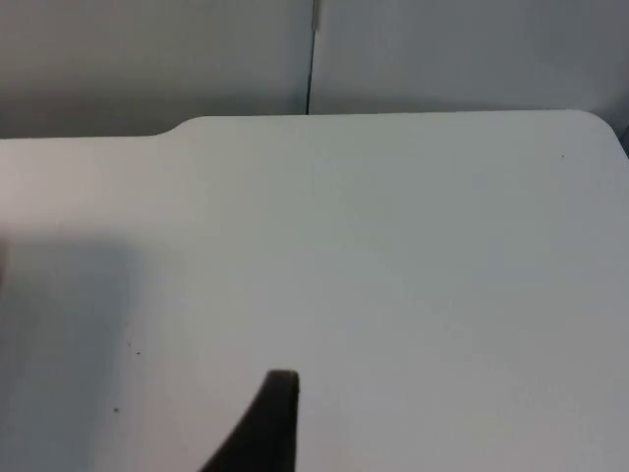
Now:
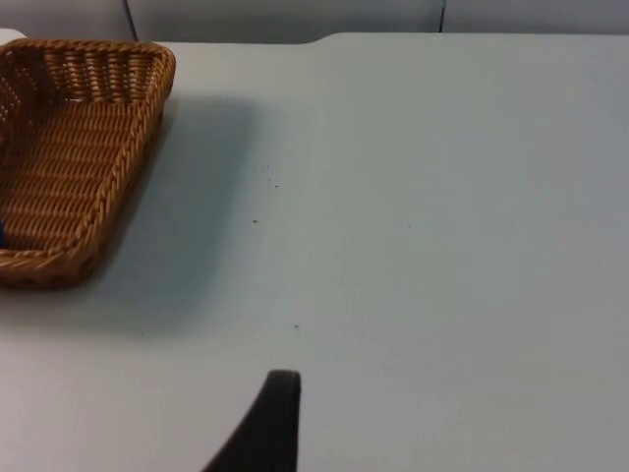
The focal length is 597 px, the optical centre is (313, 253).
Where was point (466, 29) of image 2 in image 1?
[335, 107]
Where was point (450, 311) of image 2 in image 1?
out of view
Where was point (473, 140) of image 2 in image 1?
[352, 272]
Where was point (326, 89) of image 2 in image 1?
[190, 208]
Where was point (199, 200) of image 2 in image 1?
[50, 391]
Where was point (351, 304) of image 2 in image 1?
out of view
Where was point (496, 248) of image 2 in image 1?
[385, 424]
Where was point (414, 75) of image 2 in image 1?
[285, 181]
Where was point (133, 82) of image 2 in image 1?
out of view
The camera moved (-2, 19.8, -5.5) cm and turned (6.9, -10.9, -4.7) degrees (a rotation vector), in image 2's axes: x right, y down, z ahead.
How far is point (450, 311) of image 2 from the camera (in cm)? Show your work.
Same point in image 1: out of view, so can't triangulate
Estimated depth ~ 44.3 cm
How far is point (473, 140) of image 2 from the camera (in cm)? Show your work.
Same point in image 1: (352, 272)
Lens distortion: small
Without the rotation = (352, 272) rotated by (-6.9, 10.9, 4.7) degrees = (465, 355)
Shift in y = 355 - 140 = 215 px
Pixels from centre = 355 - 253 = 102 px
Depth = (focal length * move down - pixels from centre * move ahead) / shift = (597 * 19.8 - 102 * (-5.5)) / 215 = (11820.6 - (-561)) / 215 = 12381.6 / 215 = 57.6 cm
